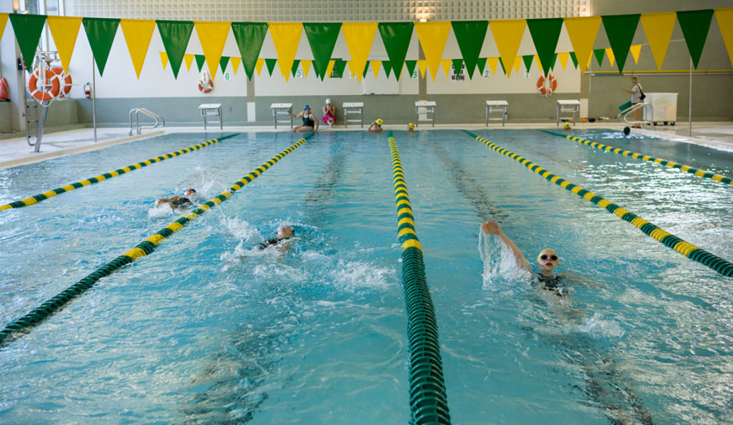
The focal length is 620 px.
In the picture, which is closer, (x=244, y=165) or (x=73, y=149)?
(x=244, y=165)

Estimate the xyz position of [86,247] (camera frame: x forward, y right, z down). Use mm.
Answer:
(4729, -2120, 262)

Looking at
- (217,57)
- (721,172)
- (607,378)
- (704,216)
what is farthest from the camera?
(217,57)

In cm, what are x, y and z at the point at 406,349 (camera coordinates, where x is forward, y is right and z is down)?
(286, 18, 63)

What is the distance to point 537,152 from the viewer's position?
10619 millimetres

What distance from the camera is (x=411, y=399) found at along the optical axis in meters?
2.25

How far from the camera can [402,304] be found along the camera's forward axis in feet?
11.3

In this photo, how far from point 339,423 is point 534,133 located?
530 inches

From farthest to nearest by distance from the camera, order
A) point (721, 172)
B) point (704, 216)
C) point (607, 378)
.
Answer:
1. point (721, 172)
2. point (704, 216)
3. point (607, 378)

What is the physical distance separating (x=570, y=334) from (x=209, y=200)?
4.31 meters

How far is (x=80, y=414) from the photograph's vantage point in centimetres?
231

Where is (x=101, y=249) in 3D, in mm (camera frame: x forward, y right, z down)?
(4628, -1968, 277)

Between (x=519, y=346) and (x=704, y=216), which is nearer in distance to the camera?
(x=519, y=346)

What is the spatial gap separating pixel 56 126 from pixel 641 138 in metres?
14.2

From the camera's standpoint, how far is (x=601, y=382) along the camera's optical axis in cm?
249

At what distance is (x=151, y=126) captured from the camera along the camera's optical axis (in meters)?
18.3

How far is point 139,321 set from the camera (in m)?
3.26

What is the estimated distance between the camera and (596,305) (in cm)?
345

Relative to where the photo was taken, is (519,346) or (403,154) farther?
(403,154)

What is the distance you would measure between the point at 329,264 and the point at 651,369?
7.13 feet

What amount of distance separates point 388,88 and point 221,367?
16599 mm

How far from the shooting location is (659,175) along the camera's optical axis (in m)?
7.91

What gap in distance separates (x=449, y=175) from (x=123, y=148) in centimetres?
686
